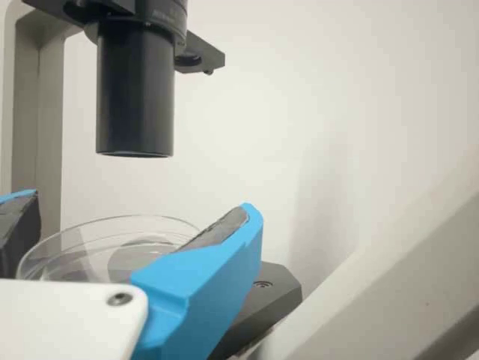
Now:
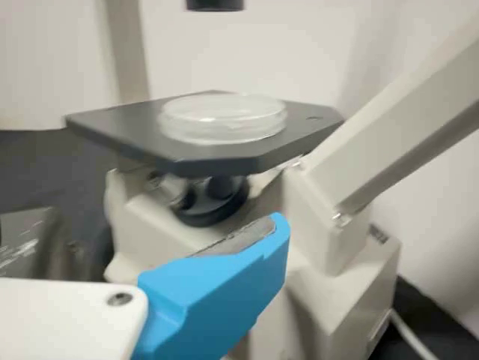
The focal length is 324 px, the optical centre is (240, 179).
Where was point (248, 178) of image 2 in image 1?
hidden
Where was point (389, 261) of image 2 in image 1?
out of view
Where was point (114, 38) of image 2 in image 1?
[19, 120]
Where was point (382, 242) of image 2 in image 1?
out of view
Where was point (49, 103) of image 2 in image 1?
out of view
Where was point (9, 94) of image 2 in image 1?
out of view
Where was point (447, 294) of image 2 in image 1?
out of view
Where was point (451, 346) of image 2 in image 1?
out of view
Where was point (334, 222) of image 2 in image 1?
out of view
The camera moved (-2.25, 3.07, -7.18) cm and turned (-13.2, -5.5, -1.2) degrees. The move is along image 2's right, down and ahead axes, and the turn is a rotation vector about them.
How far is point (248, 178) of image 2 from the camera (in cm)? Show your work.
Same point in image 1: hidden, so can't triangulate
Estimated depth: about 30.7 cm
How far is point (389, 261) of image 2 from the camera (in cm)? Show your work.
Same point in image 1: out of view, so can't triangulate
Estimated depth: about 24.1 cm
